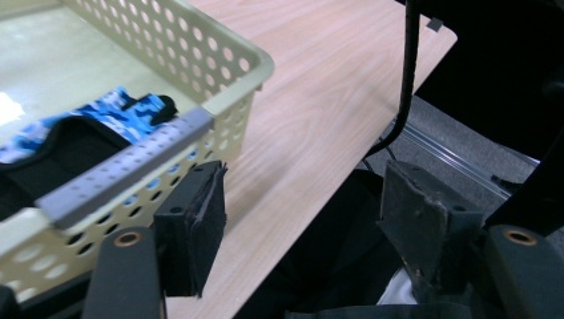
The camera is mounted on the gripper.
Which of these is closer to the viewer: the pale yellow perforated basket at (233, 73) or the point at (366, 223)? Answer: pale yellow perforated basket at (233, 73)
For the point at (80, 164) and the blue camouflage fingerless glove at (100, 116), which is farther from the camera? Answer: blue camouflage fingerless glove at (100, 116)
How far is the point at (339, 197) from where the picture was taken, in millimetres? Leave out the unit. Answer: 365
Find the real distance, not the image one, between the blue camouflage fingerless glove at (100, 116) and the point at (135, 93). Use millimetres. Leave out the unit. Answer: 64
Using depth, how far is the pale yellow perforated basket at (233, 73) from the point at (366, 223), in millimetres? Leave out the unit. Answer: 239
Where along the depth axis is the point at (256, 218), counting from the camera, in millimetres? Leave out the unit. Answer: 208
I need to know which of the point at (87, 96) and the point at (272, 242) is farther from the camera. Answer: point at (87, 96)
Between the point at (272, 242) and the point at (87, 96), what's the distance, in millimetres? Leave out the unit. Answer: 195
